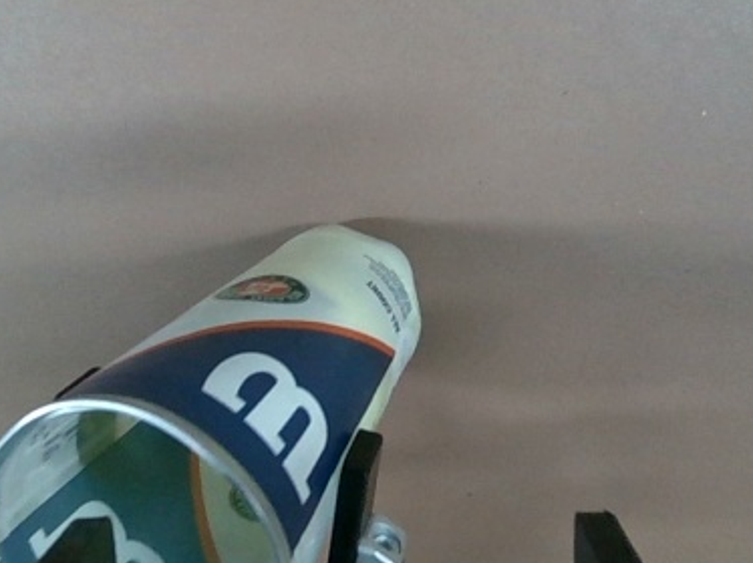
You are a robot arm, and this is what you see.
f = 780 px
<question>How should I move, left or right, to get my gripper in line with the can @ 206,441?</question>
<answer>left</answer>
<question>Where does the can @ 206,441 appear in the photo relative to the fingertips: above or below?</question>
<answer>above</answer>
